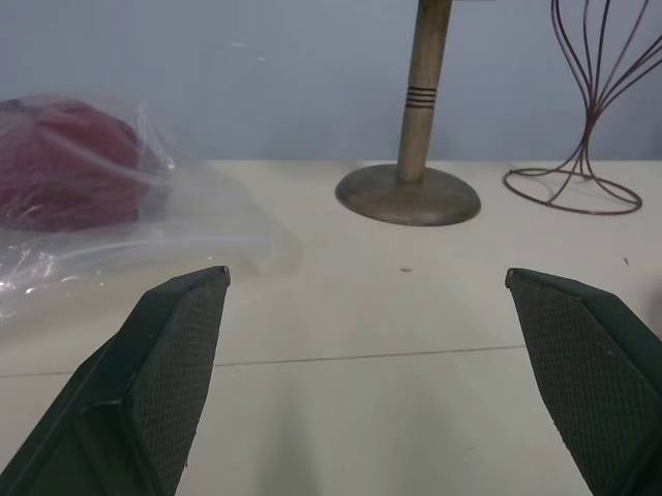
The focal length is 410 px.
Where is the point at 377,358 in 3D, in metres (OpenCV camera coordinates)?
(0.025, 0.063, 0.235)

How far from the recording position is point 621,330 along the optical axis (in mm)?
68

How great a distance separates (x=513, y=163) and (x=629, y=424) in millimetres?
575

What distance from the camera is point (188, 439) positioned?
74 mm

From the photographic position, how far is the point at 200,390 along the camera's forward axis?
0.081 meters

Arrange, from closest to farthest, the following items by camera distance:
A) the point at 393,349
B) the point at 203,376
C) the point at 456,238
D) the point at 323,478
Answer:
the point at 203,376 < the point at 323,478 < the point at 393,349 < the point at 456,238

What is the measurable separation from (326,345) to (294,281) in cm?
7.3

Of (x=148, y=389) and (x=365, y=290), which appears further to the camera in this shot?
(x=365, y=290)

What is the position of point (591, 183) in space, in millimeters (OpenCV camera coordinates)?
(329, -83, 517)

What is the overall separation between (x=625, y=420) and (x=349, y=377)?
0.553 ft

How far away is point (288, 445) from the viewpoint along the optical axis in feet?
0.607

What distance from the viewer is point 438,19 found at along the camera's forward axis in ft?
1.209

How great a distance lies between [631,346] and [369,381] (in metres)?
0.167

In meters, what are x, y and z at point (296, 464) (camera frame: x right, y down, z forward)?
(-0.016, 0.094, 0.177)

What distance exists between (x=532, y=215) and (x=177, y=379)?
1.432ft

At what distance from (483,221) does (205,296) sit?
1.241ft

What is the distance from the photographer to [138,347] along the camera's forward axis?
0.064 meters

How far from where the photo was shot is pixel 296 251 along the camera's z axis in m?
0.344

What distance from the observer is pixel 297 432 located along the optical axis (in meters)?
0.192

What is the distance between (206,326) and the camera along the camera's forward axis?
0.087m

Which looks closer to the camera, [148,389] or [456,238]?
[148,389]

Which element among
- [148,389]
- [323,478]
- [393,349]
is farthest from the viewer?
[393,349]

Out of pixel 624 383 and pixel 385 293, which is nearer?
pixel 624 383
